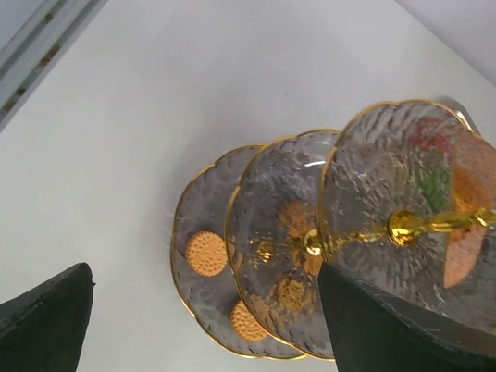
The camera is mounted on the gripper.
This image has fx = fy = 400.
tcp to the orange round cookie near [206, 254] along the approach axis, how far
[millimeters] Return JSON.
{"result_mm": 171}
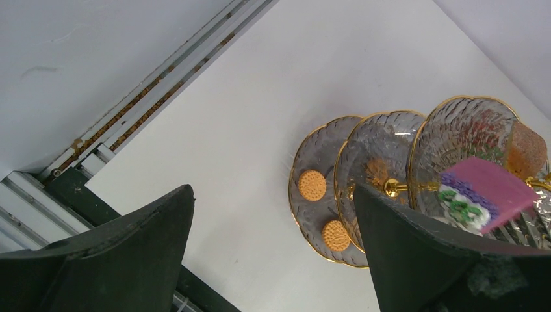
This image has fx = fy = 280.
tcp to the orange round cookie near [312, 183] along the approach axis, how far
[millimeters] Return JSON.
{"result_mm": 170}
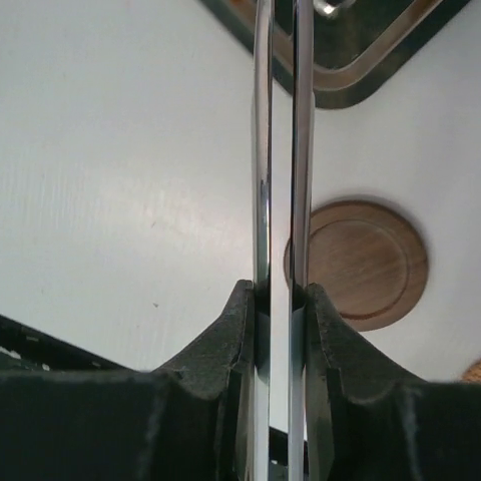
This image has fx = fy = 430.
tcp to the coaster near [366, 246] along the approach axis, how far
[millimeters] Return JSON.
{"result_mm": 82}
